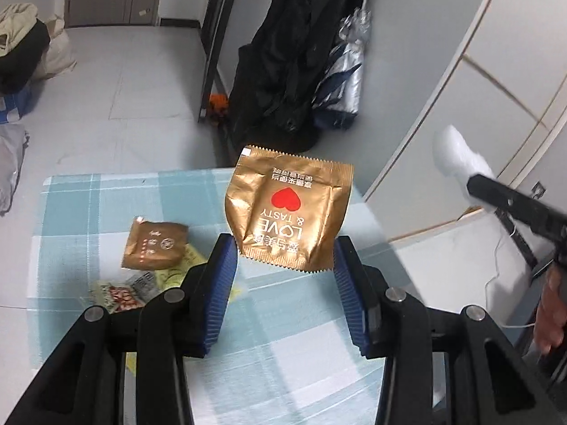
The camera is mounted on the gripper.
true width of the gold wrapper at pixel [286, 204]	5cm
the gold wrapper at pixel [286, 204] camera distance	12cm
